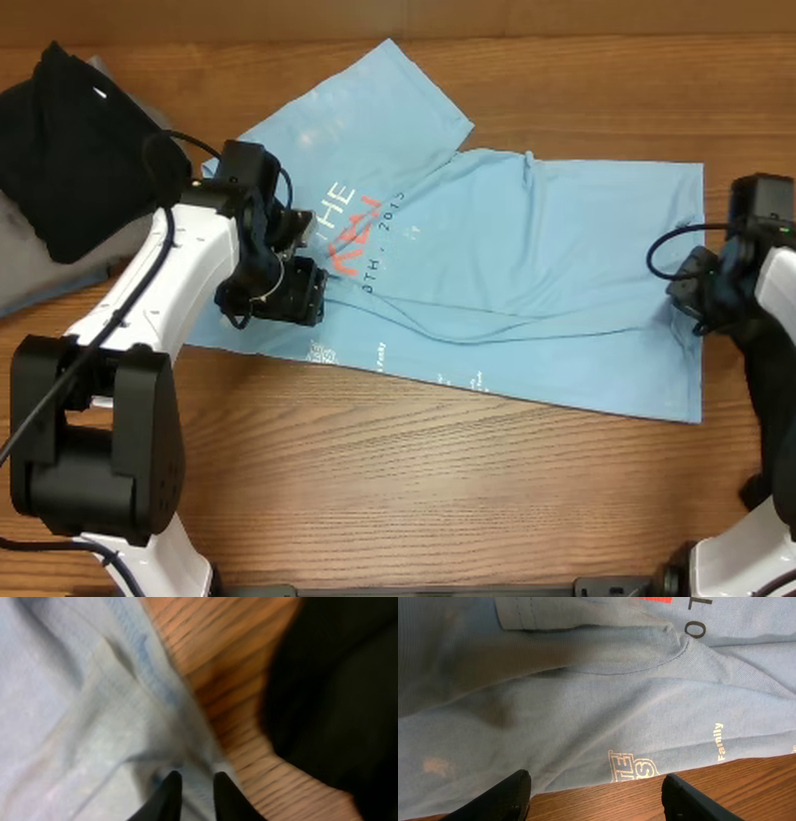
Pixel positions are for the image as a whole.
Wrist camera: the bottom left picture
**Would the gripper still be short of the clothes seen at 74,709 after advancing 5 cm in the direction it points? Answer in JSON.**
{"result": false}

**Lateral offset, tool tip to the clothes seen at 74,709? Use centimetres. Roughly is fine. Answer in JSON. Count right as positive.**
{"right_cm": -7}

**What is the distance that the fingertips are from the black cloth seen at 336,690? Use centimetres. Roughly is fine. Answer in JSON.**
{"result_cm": 8}

